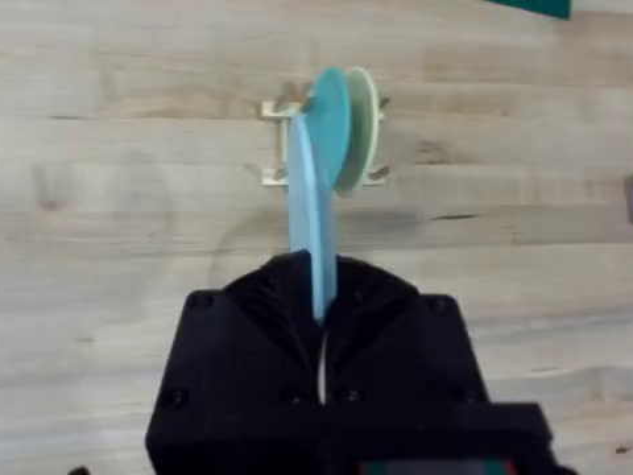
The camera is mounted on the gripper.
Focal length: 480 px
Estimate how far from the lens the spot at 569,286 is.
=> It's roughly 21.4 in from the lens.
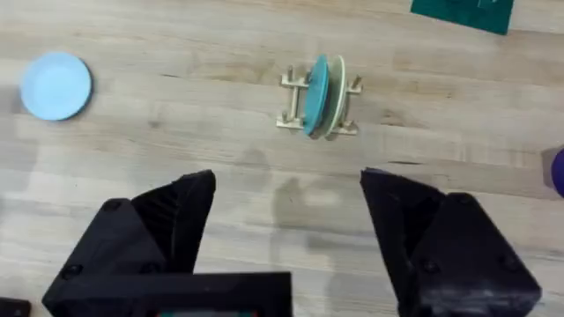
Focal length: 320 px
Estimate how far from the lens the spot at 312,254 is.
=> It's roughly 19.5 in from the lens.
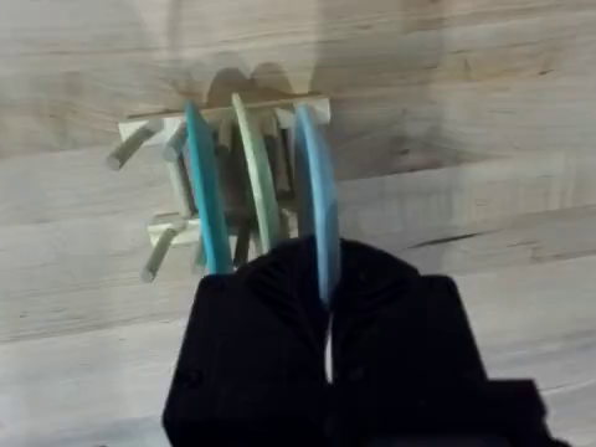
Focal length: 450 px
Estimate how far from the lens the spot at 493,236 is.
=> It's roughly 13.2 in from the lens.
